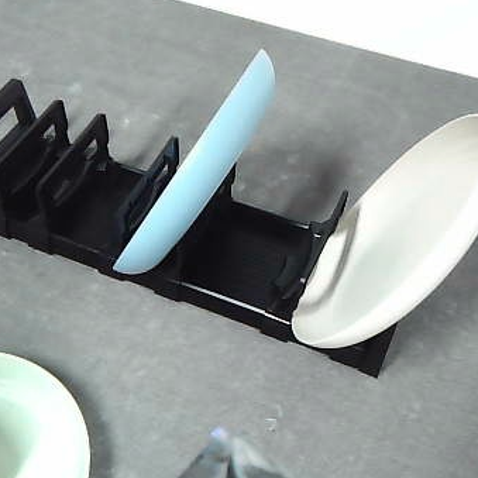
Next: overall length of the light blue plate near column 227, row 134. (in millimetres)
Answer: About 173 millimeters
How far is the light blue plate near column 227, row 134 from where the picture was taken? (in millimetres)
Answer: About 402 millimeters
